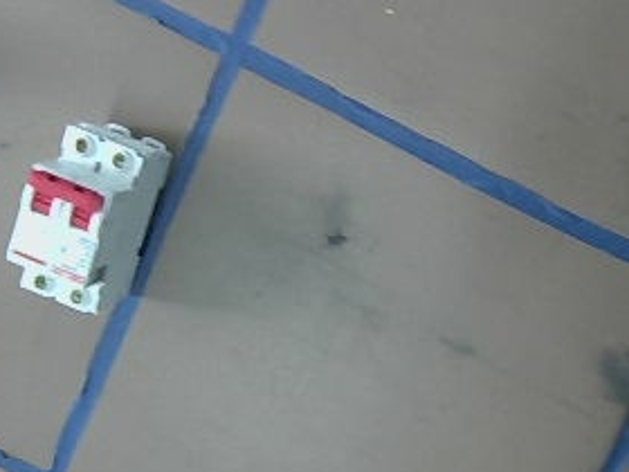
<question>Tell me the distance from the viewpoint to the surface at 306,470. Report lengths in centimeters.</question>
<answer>approx. 50.7 centimeters</answer>
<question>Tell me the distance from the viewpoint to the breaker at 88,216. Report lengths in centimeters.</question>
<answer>approx. 43.9 centimeters</answer>
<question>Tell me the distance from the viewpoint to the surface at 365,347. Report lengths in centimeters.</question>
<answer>approx. 49.3 centimeters</answer>
